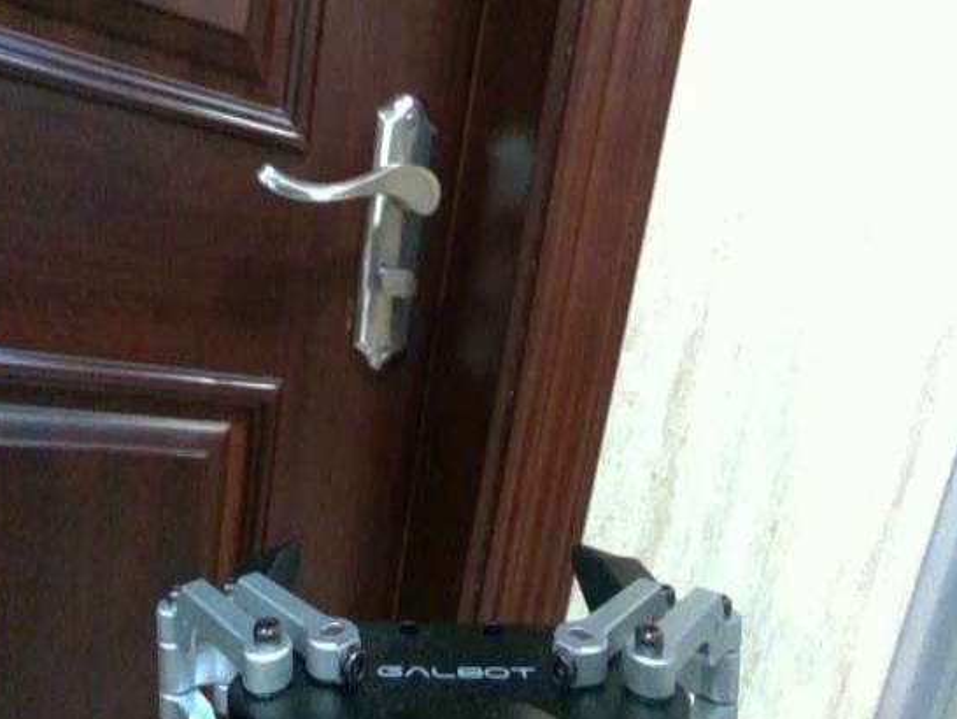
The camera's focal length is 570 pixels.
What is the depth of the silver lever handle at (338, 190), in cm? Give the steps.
Real size ≈ 11.3 cm
Edge pixels: (269, 190), (439, 190)
Size in the image = 439 - 269 = 170 px
Distance = focal length * real size / size in the image = 570 * 11.3 / 170 = 37.9 cm
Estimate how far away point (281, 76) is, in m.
0.380
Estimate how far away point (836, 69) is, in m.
0.424
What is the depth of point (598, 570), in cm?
16.6
